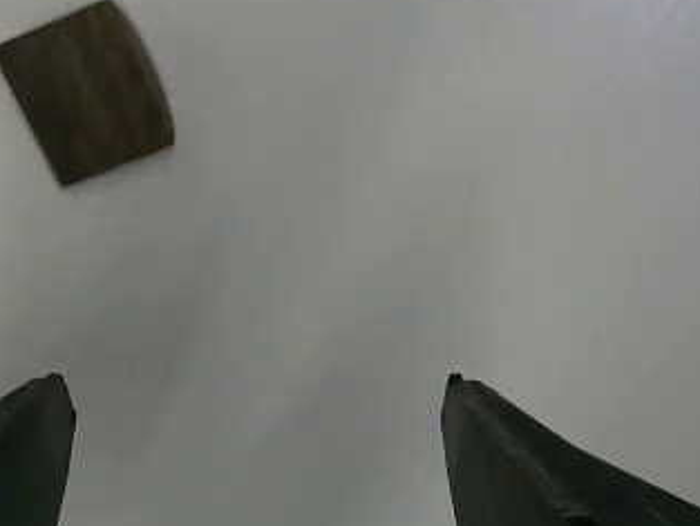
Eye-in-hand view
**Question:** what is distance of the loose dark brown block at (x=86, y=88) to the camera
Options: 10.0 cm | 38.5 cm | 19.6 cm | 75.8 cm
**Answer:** 19.6 cm

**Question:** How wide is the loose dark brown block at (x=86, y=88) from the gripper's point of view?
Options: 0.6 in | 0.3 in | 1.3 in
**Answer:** 1.3 in

